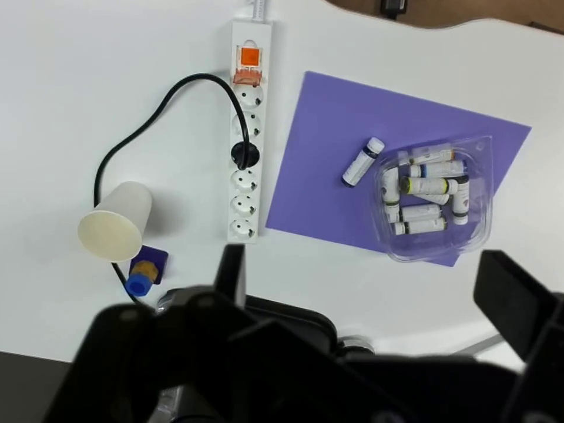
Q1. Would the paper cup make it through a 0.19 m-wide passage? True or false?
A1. true

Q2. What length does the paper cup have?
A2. 0.118 m

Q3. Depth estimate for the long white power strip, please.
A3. 0.509 m

